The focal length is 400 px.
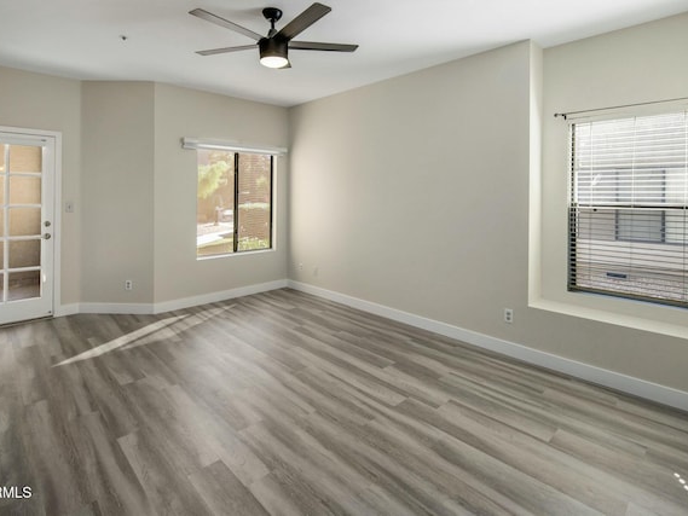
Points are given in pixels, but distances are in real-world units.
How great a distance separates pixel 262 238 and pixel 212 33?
10.4 ft

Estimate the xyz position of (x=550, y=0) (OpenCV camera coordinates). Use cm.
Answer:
(137, -171, 270)

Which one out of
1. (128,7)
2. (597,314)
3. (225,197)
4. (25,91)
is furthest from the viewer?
(225,197)

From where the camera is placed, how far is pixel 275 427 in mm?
2435

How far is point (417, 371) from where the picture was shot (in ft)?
10.7

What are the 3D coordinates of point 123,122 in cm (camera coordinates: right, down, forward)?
(-255, -157, 453)

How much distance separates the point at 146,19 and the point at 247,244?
3265 mm

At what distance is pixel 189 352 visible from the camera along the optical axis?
11.7 ft

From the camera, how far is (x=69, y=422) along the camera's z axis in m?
2.42

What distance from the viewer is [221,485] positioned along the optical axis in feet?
6.32

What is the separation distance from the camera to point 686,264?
2984mm

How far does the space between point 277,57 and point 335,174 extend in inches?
98.4

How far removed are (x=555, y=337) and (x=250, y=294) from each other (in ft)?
12.6

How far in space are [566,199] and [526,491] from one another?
2460 mm

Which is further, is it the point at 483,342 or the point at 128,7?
the point at 483,342

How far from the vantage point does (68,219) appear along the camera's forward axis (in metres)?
4.47

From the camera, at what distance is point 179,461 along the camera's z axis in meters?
2.09

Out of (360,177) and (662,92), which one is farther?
(360,177)

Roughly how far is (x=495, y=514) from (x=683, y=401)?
1.88 meters

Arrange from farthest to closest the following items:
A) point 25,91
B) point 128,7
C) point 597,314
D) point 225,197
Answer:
point 225,197
point 25,91
point 597,314
point 128,7

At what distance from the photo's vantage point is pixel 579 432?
2482 millimetres

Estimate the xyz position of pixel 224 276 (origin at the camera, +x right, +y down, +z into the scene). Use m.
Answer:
(-1.64, 0.25, 5.39)

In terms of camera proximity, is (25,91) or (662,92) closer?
(662,92)
